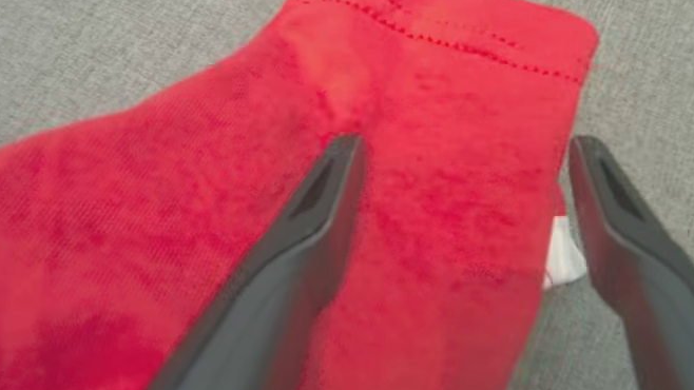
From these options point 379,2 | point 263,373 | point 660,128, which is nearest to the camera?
point 263,373

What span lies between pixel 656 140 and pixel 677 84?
2.1 centimetres

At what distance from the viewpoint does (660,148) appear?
13.9cm

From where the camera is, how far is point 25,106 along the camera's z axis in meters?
0.17

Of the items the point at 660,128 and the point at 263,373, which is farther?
the point at 660,128

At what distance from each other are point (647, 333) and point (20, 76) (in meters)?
0.18

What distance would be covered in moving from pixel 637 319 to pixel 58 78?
17.0 cm

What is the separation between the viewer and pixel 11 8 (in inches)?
7.17

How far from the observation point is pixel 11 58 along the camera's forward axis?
176 millimetres

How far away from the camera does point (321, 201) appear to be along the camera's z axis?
92mm

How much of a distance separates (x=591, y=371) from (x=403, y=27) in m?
0.10

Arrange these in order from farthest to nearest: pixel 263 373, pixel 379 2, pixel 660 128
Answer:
pixel 660 128 → pixel 379 2 → pixel 263 373

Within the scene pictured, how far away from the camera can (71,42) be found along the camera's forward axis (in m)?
0.17

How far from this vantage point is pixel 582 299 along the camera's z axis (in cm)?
13.3

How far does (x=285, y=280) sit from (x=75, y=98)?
0.389ft

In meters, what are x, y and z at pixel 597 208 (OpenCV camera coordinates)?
(0.043, 0.003, 0.083)

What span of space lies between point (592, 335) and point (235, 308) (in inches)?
3.82

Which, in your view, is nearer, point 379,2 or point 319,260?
point 319,260

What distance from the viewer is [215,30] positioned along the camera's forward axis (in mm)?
166

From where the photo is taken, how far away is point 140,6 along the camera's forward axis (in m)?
0.17

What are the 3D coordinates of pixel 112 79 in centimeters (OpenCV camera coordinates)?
(-6.9, -3.5, 16.6)

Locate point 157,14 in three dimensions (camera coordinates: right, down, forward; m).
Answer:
(-0.060, -0.058, 0.172)
